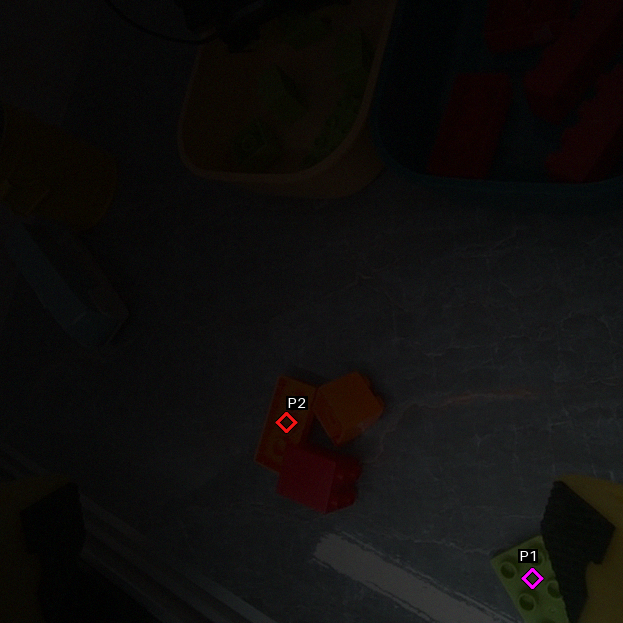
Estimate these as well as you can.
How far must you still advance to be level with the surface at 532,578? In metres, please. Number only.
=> 0.102
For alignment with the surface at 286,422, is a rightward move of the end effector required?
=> no
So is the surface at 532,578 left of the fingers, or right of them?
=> right
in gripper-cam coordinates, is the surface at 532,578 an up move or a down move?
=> down
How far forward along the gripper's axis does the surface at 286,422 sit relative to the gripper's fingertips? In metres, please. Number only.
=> 0.214
